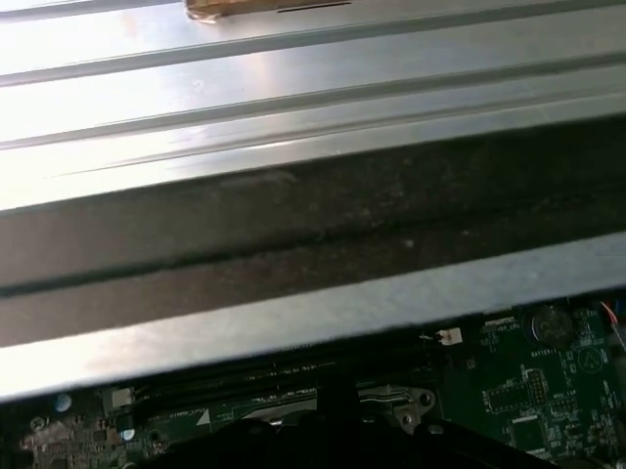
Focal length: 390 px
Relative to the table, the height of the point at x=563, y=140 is 176 millimeters.
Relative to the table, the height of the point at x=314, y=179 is 176 millimeters.
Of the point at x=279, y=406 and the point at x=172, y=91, the point at x=172, y=91 is lower.
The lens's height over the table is 215 millimeters.
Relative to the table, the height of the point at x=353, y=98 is 0 millimeters.
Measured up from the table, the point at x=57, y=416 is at 29 millimeters.
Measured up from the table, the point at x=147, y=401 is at 33 millimeters.
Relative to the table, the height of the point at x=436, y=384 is 28 millimeters.
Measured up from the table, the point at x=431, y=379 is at 28 millimeters.
